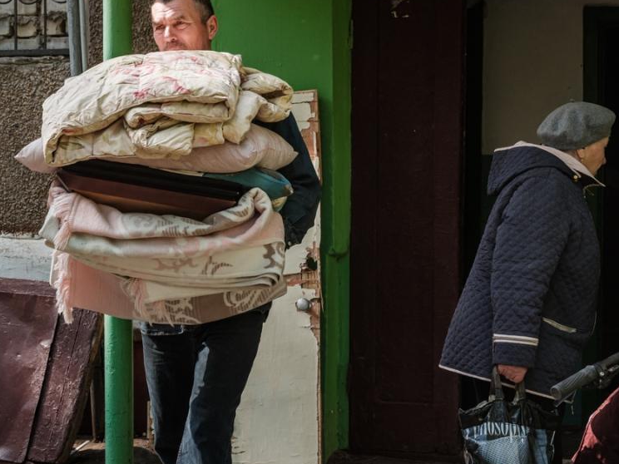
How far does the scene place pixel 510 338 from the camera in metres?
3.95

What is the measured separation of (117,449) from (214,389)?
145 centimetres

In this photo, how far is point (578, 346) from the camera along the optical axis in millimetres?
4128

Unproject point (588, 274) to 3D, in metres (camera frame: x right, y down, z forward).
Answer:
(0.92, 0.14, 4.11)

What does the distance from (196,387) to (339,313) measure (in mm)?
2289

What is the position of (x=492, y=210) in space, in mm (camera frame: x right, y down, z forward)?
(607, -70, 4157)

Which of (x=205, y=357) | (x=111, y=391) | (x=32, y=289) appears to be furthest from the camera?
(x=32, y=289)

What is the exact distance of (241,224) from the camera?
3725 mm

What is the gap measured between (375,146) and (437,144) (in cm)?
30

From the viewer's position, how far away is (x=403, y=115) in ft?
20.1

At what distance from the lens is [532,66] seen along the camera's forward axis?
7.04m

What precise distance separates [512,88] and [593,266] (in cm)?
312

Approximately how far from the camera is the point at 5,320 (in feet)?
20.0

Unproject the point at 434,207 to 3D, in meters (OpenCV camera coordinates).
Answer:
(0.61, -0.12, 6.11)

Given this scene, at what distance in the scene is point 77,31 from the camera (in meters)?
6.51

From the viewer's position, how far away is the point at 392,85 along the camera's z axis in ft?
20.1

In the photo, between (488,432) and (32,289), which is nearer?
(488,432)

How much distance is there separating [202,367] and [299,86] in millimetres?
2346

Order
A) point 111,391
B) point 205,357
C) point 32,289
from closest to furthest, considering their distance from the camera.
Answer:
point 205,357
point 111,391
point 32,289

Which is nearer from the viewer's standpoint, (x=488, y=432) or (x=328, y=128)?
(x=488, y=432)

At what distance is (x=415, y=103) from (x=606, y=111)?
1889 millimetres

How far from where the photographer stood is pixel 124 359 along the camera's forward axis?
513 centimetres

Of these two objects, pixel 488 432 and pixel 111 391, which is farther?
pixel 111 391
